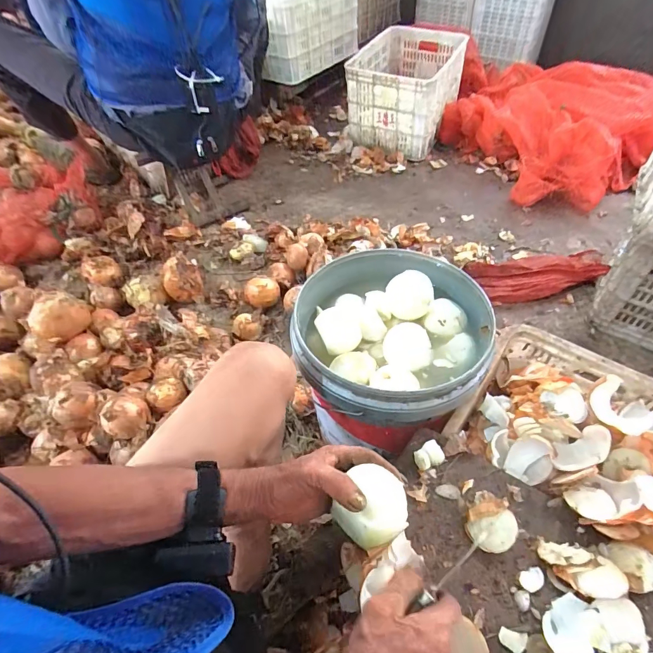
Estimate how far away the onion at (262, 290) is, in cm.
105.2
